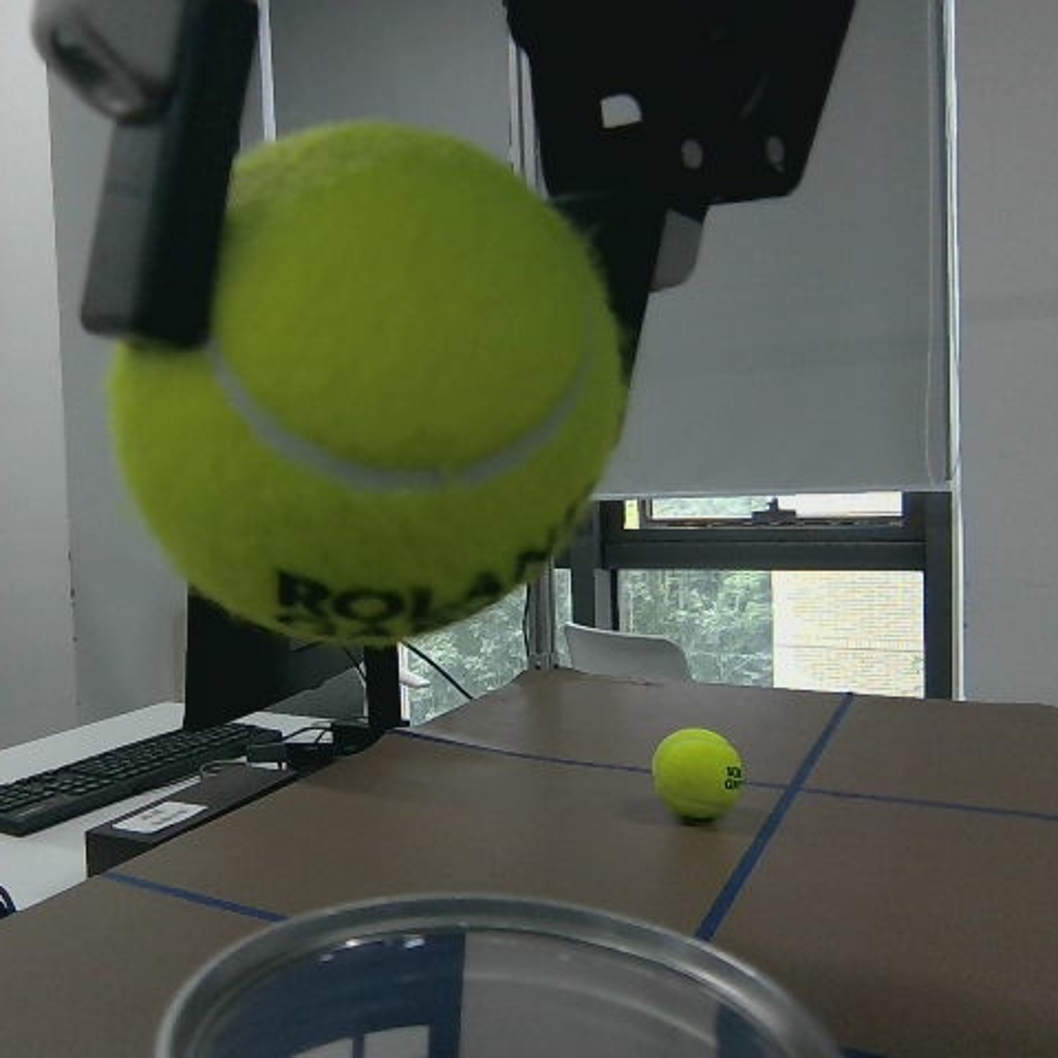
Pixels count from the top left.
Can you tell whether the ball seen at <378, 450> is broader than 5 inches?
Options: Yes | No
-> No
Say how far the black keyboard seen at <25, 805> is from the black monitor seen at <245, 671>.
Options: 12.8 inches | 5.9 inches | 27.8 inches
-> 12.8 inches
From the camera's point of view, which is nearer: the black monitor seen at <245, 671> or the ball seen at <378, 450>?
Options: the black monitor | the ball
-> the ball
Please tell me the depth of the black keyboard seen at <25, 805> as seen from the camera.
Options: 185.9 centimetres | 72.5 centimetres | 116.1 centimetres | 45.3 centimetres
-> 116.1 centimetres
